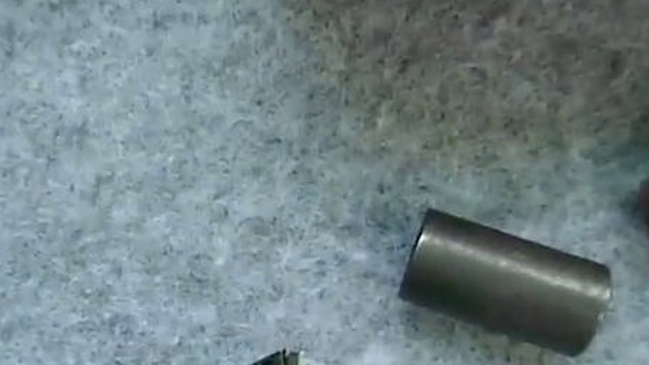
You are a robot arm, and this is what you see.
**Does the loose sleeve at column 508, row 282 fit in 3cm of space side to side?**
Yes

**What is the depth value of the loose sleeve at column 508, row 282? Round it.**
About 10cm

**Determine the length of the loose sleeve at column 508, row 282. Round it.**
About 3cm

